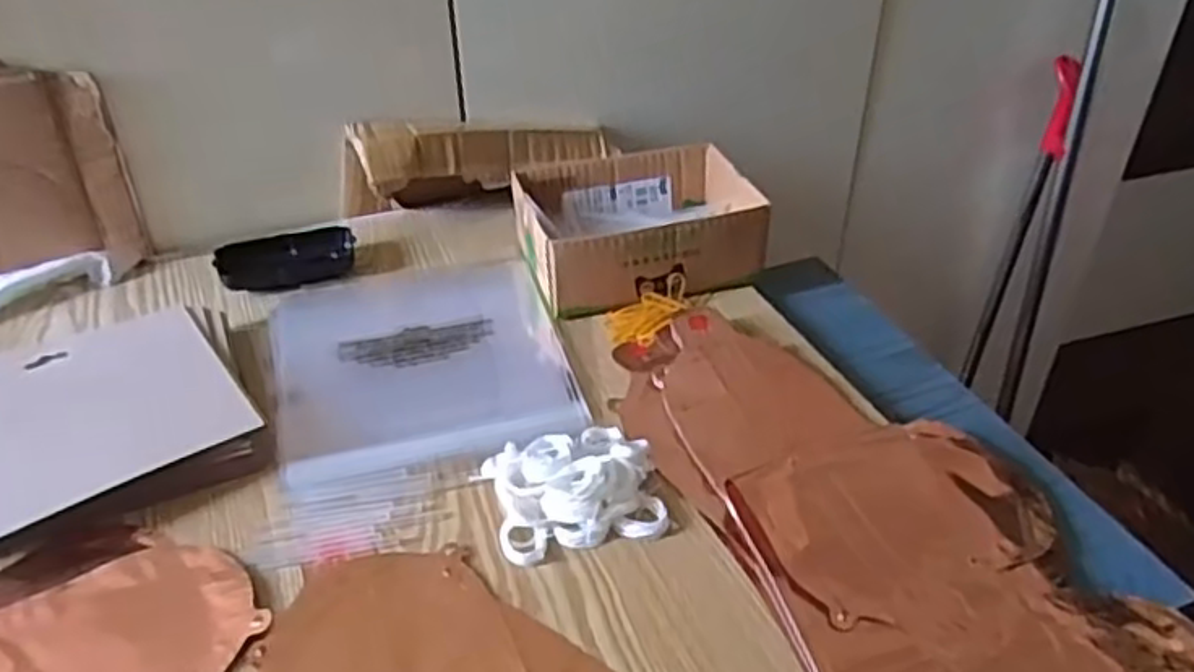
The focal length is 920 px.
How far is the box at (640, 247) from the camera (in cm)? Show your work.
Endpoints: (518, 244), (770, 206)
Actual span ≈ 20.9 cm
Apparent span = √((770 - 518)² + (244 - 206)²) = 255 px
Depth = focal length · actual span / apparent span = 920 · 20.9 / 255 = 75.4 cm
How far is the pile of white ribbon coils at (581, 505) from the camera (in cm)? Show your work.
Endpoints: (471, 481), (646, 441)
Actual span ≈ 11.0 cm
Apparent span = √((646 - 471)² + (481 - 441)²) = 180 px
Depth = focal length · actual span / apparent span = 920 · 11.0 / 180 = 56.2 cm
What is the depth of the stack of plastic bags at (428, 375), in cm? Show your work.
Endpoints: (274, 392), (560, 343)
Actual span ≈ 21.3 cm
Apparent span = √((560 - 274)² + (392 - 343)²) = 290 px
Depth = focal length · actual span / apparent span = 920 · 21.3 / 290 = 67.6 cm
